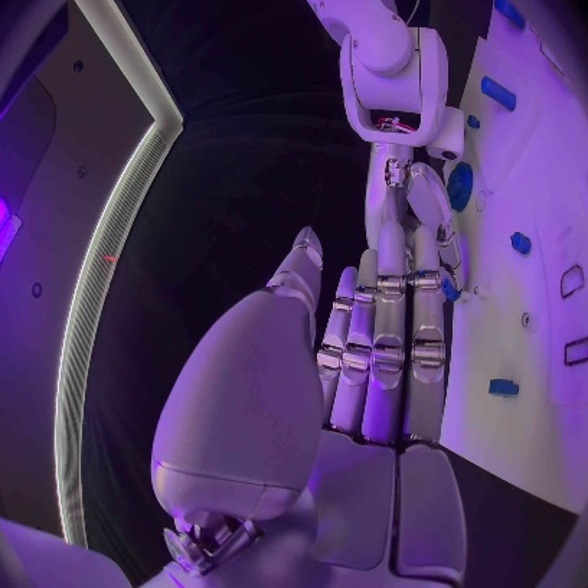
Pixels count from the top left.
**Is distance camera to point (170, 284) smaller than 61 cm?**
nope

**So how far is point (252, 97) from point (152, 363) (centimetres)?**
145.2

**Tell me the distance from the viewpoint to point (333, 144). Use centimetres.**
81.3

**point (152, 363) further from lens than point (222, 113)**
nope

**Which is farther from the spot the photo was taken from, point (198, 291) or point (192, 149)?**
point (192, 149)

